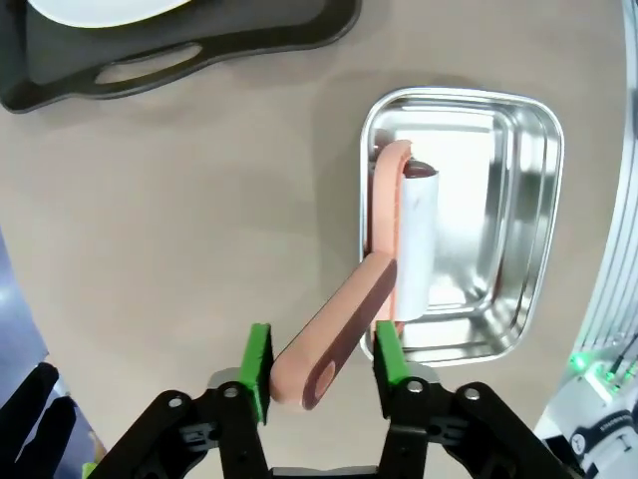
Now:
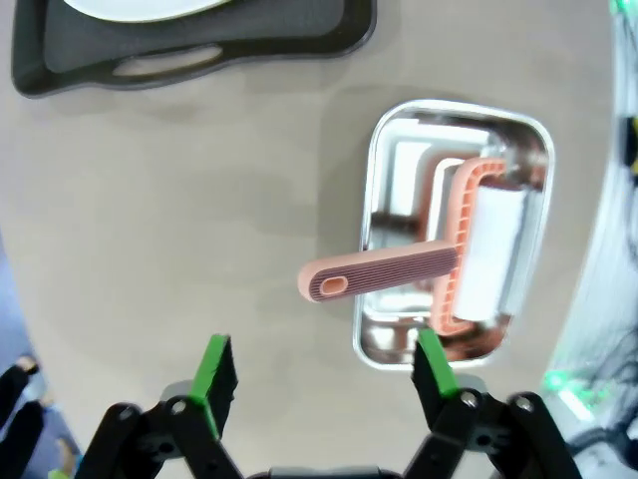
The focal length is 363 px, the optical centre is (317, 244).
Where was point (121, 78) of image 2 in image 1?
[103, 86]
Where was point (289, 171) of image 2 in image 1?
[283, 168]
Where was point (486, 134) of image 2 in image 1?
[492, 117]
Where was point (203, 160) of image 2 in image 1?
[194, 163]
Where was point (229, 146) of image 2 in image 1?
[219, 147]
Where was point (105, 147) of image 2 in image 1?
[95, 157]
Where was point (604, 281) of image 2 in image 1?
[625, 260]
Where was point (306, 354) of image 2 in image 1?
hidden
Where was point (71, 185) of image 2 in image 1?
[66, 197]
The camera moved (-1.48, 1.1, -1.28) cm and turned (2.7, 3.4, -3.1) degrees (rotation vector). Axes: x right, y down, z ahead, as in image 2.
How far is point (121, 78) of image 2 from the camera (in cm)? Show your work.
Match in image 1: (103, 86)
Lens distortion: too large to triangulate
Depth ~ 20.1 cm
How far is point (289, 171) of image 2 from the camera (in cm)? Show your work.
Match in image 1: (283, 168)
Lens distortion: small
With the camera's turn undone = (283, 168) rotated by (-2.7, -3.4, 3.1) degrees = (265, 183)
Shift in x = 265 - 289 = -24 px
Pixels from centre = 265 - 317 = -52 px
Depth = (focal length * move right - pixels from centre * move ahead) / shift = (363 * (-1.48) - (-52) * (-1.28)) / (-24) = (-537.24 - 66.56) / (-24) = -603.8 / (-24) = 25.2 cm
